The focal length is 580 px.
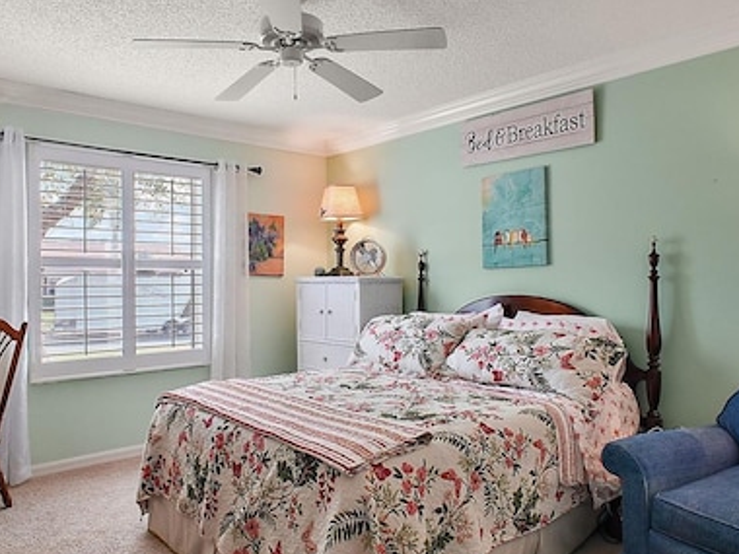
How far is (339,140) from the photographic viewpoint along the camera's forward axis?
5114 mm

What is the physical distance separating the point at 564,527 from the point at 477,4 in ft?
7.94

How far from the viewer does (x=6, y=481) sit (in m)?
3.40

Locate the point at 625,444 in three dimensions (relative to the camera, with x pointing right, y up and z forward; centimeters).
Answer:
(100, -66, 237)

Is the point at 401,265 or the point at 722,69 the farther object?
the point at 401,265

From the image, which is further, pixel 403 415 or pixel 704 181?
pixel 704 181

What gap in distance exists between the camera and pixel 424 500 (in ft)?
6.48

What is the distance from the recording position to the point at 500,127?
3.98 meters

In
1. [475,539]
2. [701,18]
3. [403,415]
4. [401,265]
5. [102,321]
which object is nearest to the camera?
[475,539]

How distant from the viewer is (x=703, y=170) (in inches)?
124

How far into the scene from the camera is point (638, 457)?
2.31 meters

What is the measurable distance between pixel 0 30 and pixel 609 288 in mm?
3566

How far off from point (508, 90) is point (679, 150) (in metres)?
1.13

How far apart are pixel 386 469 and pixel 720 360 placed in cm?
208

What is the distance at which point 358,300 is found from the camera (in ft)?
14.1

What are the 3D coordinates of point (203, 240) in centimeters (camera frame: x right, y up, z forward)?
(-133, 29, 449)

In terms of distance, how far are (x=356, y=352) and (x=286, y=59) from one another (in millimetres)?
2014

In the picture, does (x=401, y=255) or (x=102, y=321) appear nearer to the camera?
(x=102, y=321)

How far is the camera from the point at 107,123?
4.00m

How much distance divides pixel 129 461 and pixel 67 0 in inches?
117

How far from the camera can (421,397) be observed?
110 inches

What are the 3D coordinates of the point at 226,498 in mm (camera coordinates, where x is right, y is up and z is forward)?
(-576, -884, 2263)

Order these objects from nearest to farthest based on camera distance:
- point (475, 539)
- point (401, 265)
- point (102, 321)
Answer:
point (475, 539) → point (102, 321) → point (401, 265)
